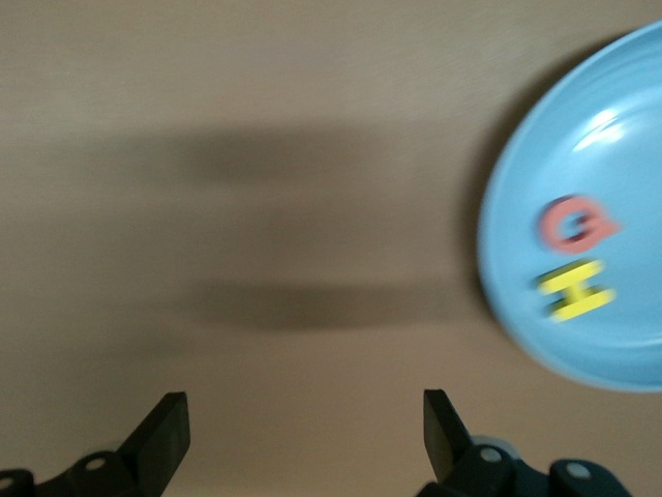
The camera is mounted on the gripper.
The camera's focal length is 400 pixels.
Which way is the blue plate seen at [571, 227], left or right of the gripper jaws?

right

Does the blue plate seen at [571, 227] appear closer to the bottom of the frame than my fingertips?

no

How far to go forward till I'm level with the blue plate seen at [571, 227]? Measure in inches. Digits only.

2.6

